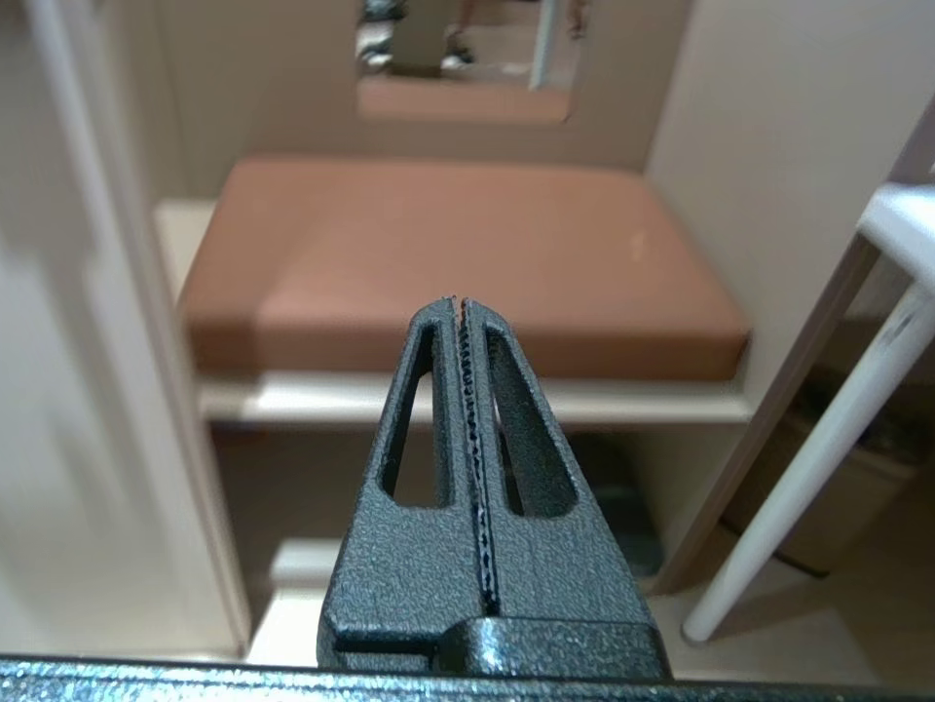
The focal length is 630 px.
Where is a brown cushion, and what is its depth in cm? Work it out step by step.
Position in the image: (348, 237)
Edge pixels: (192, 264), (710, 271)
Apparent size = √((710 - 192)² + (271 - 264)²) = 518 px
True size ≈ 68.0 cm
Distance from the camera = focal length × true size / apparent size = 630 × 68.0 / 518 = 82.7 cm
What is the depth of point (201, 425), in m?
0.671
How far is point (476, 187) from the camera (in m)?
1.001
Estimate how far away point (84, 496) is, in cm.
68.7
